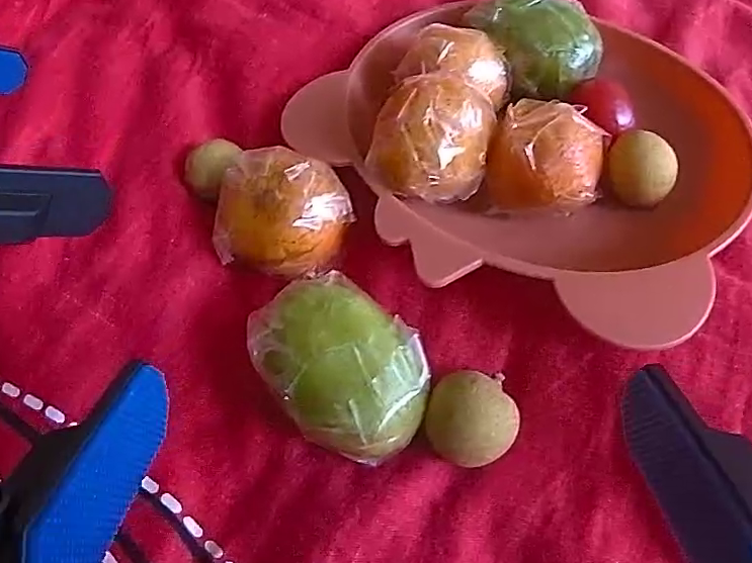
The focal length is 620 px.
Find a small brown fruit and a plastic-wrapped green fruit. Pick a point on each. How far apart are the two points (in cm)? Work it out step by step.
Small brown fruit: pixel (471, 420), depth ≈ 15.2 cm
Plastic-wrapped green fruit: pixel (347, 370), depth ≈ 14.9 cm
Gap in the image plane ≈ 3.4 cm
Depth gap = 15.2 - 14.9 = 0.3 cm
Total distance = √(gap in the image plane² + depth gap²) = √(3.4² + 0.3²) = 3.4 cm
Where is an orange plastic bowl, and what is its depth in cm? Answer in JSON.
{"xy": [634, 274], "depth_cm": 16.3}
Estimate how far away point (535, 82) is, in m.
0.222
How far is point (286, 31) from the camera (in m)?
0.256
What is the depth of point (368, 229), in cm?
20.4
